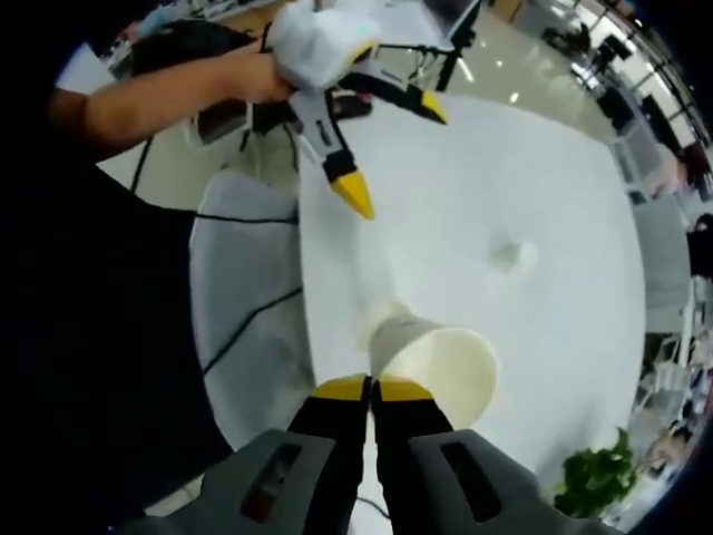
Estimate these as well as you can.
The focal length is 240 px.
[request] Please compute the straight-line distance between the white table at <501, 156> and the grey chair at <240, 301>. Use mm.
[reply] About 587 mm, straight-line.
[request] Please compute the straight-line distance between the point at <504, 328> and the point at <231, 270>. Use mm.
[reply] About 466 mm, straight-line.
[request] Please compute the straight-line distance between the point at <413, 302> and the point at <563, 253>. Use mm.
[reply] About 391 mm, straight-line.
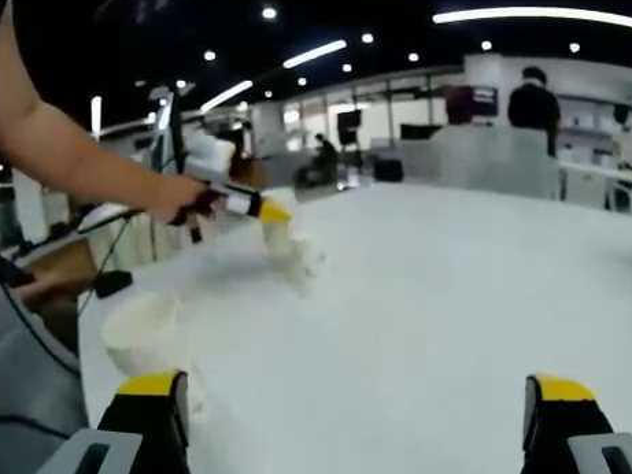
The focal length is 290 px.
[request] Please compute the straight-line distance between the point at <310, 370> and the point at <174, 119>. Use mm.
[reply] About 682 mm, straight-line.
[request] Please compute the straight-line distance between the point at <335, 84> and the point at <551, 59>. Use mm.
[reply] About 4217 mm, straight-line.
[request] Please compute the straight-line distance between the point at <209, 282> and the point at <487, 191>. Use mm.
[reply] About 991 mm, straight-line.
